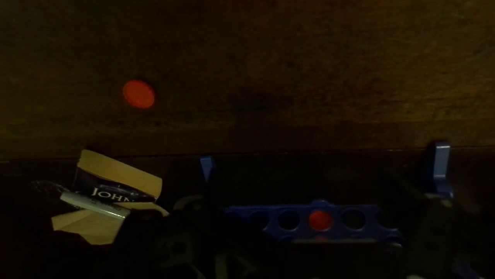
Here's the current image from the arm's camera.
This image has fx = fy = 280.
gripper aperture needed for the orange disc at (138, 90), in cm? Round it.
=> The orange disc at (138, 90) measures 3 centimeters across.
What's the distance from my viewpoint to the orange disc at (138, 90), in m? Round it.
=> The distance from the camera to the orange disc at (138, 90) is 0.29 meters.
